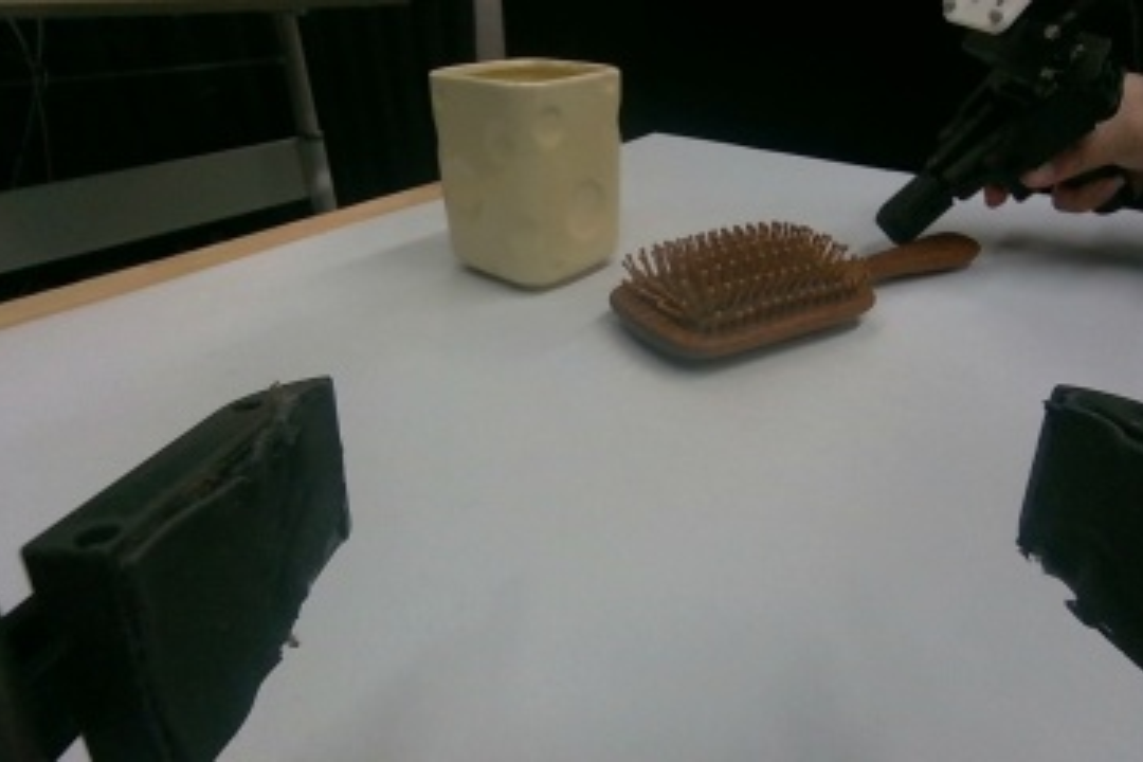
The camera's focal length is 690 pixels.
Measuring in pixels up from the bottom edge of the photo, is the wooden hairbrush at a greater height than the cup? no
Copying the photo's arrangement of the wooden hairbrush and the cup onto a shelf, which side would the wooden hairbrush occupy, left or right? right
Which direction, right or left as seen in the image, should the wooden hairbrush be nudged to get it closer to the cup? left
